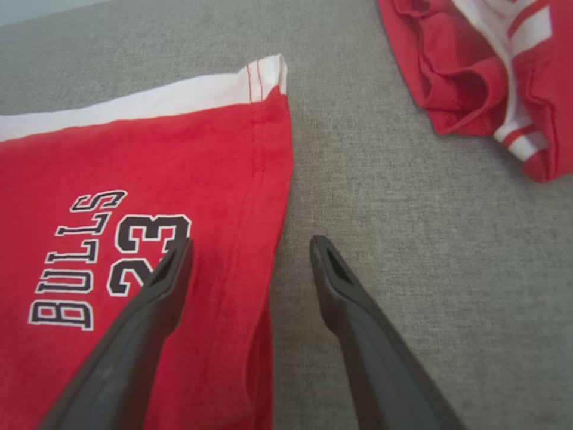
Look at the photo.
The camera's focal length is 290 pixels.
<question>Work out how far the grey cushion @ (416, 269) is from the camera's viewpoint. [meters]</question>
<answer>0.105 m.</answer>
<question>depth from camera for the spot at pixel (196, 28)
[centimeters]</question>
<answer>17.8 cm.</answer>
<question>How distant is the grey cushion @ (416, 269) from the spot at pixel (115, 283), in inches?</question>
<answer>4.2 in.</answer>
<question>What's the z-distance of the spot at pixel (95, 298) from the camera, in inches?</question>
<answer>3.9 in.</answer>
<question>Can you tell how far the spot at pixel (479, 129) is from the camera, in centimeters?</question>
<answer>12.3 cm.</answer>
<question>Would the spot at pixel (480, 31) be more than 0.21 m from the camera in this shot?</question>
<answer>No.</answer>
